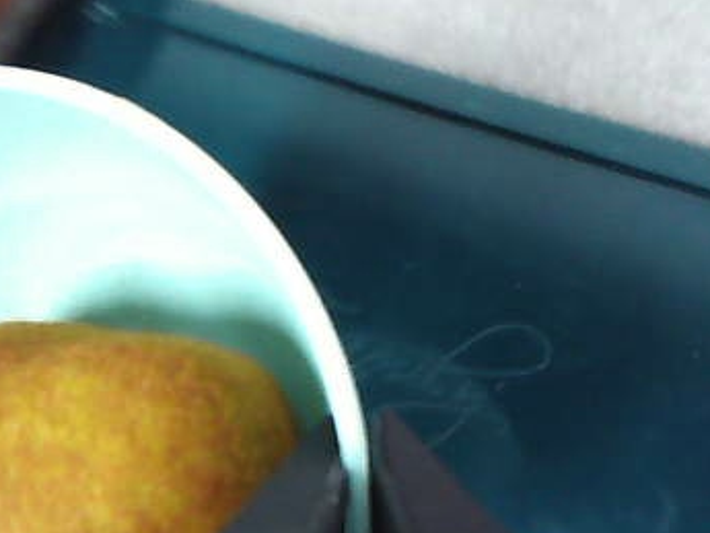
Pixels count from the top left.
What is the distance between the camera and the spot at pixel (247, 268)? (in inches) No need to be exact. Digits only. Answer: 6
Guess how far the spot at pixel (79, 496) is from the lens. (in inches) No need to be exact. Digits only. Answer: 4
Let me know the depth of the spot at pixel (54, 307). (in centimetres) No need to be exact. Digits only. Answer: 16
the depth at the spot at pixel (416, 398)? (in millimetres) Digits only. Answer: 231
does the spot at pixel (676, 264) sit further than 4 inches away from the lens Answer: Yes.
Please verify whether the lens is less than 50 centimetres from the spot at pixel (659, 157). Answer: Yes.
